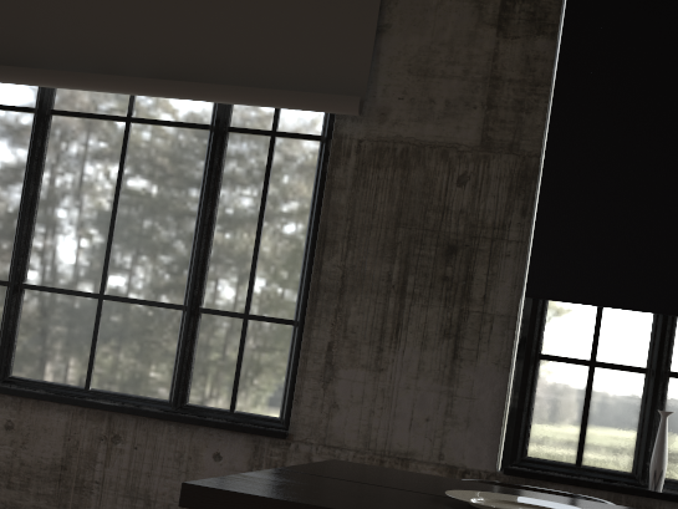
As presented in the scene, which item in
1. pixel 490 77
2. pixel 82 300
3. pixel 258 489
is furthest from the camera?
pixel 82 300

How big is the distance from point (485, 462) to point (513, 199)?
1.38 meters

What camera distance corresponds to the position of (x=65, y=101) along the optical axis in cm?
665

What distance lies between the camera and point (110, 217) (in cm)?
648

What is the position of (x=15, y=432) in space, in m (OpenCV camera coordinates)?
(-1.84, 1.02, 6.33)

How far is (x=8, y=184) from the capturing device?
21.9ft

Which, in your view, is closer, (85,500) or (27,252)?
(85,500)

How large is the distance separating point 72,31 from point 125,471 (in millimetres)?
2533

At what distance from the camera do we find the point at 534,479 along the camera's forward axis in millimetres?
5540

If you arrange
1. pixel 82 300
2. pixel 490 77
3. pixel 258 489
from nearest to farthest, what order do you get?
pixel 258 489
pixel 490 77
pixel 82 300

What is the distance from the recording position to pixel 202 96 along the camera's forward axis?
6.16 m

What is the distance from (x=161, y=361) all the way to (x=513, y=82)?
2.48 metres

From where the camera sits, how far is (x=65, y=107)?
665 cm

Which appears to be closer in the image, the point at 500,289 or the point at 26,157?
the point at 500,289

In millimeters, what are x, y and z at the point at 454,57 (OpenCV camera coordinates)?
(621, -1046, 5967)

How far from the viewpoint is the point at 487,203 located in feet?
19.1

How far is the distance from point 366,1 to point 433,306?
1.70 meters

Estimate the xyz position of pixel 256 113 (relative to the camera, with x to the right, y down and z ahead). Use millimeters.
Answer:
(-459, -787, 6330)

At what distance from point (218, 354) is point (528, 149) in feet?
6.68

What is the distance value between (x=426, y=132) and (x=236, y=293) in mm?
1377

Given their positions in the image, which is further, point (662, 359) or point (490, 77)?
point (490, 77)

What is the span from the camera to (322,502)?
120 inches

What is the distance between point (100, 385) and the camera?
20.8 feet
